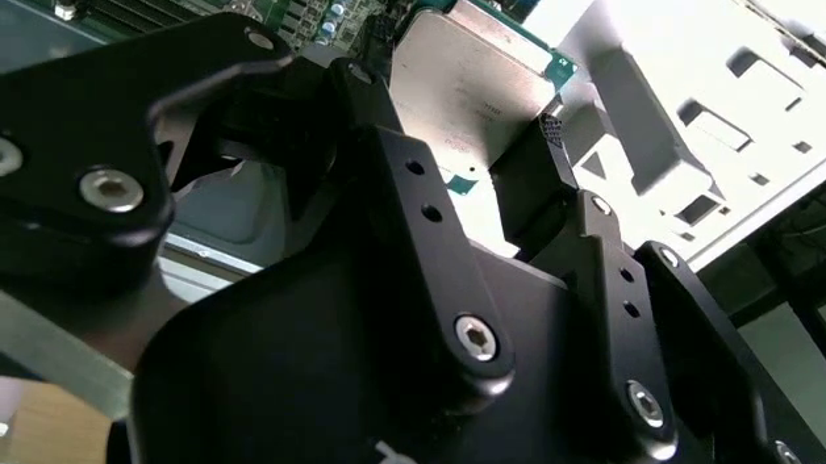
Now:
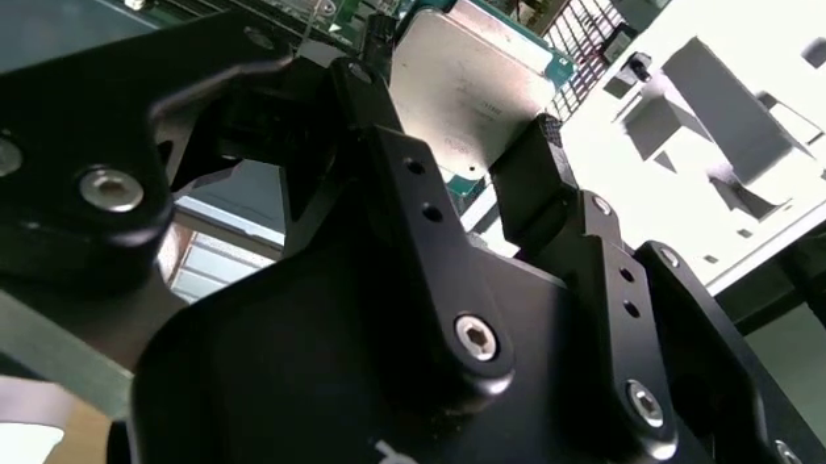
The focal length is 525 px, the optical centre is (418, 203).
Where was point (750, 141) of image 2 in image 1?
[651, 153]
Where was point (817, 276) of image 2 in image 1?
[800, 274]
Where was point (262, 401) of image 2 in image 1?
on the gripper
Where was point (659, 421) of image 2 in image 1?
on the gripper
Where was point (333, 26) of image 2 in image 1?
hidden
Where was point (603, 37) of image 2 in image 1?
hidden
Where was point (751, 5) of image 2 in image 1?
[672, 16]
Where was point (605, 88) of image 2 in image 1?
hidden
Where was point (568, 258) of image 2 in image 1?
on the gripper
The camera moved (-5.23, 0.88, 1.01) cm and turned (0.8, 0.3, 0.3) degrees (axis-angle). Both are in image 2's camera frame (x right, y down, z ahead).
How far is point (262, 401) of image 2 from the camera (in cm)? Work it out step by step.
Match in image 1: it moves with the camera, so can't triangulate
Depth by eye ≈ 5.7 cm
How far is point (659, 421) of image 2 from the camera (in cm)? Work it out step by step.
Match in image 1: it moves with the camera, so can't triangulate
Depth by eye ≈ 7.5 cm
